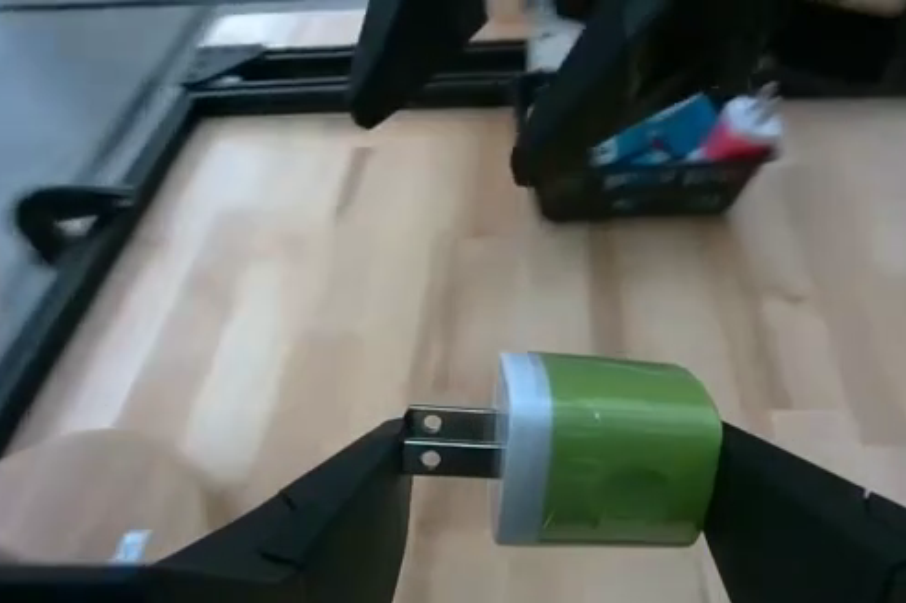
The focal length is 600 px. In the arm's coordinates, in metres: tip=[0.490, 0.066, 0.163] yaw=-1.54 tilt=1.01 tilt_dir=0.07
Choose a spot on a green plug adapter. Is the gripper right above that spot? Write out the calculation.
Green plug adapter: at (609, 451)
Spot straight below the gripper: (558, 440)
Gap right in the picture: about 0.006 m
Gap up in the picture: about -0.012 m
Picture right, in the arm's axes = (cos(yaw), sin(yaw)) = (cos(-1.54), sin(-1.54)) = (0.031, -1.000)
Picture up, in the arm's axes = (-sin(yaw), cos(yaw)) = (1.000, 0.031)
Move = gap right * picture right + gap up * picture up = 0.006 * (0.031, -1.000) + (-0.012) * (1.000, 0.031) = (-0.012, -0.006) m
Target = tip + move = (0.490, 0.066) + (-0.012, -0.006) = (0.478, 0.060) m
Length of the move = sqrt((-0.012)^2 + (-0.006)^2) = 0.013 m
Lined up (within 0.02 m)? 0.013 < 0.02, so yes
